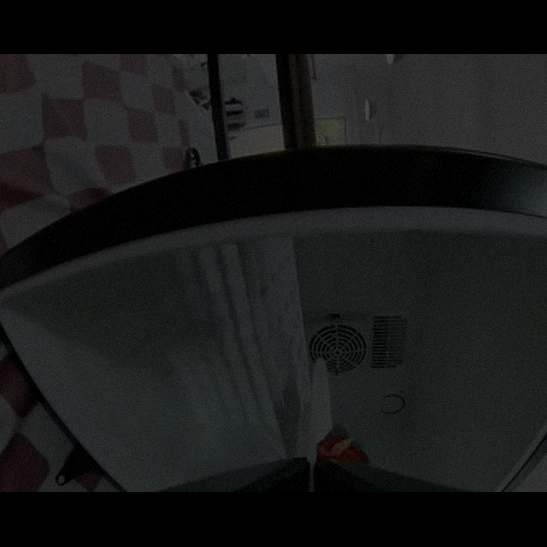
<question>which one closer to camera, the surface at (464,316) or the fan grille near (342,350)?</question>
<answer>surface at (464,316)</answer>
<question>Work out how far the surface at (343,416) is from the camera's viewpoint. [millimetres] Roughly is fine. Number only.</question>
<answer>366</answer>
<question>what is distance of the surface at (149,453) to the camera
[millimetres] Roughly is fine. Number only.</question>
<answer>273</answer>
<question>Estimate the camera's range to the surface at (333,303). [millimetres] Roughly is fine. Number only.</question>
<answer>317</answer>
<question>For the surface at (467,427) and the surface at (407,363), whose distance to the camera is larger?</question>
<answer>surface at (407,363)</answer>
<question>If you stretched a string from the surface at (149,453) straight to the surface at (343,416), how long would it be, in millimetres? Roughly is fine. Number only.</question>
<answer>321</answer>
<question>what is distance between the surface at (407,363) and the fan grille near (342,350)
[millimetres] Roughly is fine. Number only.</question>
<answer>109</answer>
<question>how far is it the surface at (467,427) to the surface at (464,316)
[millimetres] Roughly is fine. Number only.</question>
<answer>123</answer>
